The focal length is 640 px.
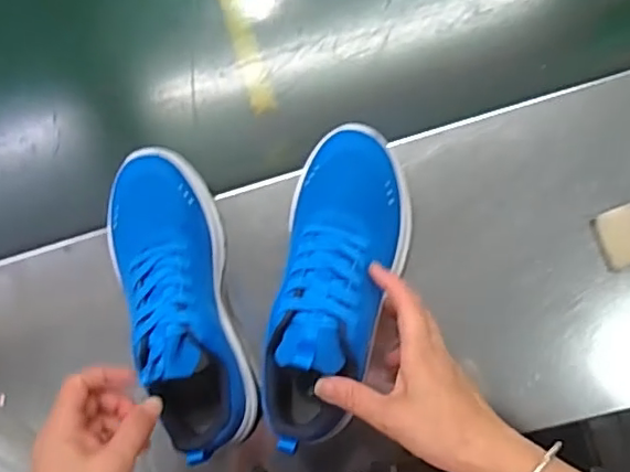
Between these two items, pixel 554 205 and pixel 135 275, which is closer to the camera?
pixel 135 275

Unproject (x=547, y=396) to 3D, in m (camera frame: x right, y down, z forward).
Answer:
(0.197, 0.138, 0.544)

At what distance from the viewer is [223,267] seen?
0.552 metres

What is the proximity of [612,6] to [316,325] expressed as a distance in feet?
1.254

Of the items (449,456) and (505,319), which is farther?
(505,319)

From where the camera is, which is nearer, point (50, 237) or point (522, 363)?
point (522, 363)

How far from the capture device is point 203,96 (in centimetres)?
59.6

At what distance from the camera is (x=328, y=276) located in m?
0.465

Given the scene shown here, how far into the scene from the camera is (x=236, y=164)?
591 mm

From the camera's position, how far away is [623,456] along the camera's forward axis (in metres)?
1.246

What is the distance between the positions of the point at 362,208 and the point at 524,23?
0.231 meters

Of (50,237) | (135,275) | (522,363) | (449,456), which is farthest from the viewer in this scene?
(50,237)

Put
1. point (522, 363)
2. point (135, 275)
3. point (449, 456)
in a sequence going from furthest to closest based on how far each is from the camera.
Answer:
1. point (522, 363)
2. point (135, 275)
3. point (449, 456)

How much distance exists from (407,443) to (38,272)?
14.70 inches

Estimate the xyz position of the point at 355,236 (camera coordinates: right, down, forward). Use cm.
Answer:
(3.0, 0.2, 48.7)

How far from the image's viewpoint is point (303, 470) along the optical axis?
55.5 centimetres

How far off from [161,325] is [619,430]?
1.108 m

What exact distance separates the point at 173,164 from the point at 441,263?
23.9 centimetres

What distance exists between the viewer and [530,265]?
55.0cm

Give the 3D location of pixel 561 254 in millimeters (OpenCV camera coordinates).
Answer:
(202, 17, 546)

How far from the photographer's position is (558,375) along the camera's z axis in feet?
1.794

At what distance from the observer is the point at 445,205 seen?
0.552 meters

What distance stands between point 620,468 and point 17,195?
1198 mm
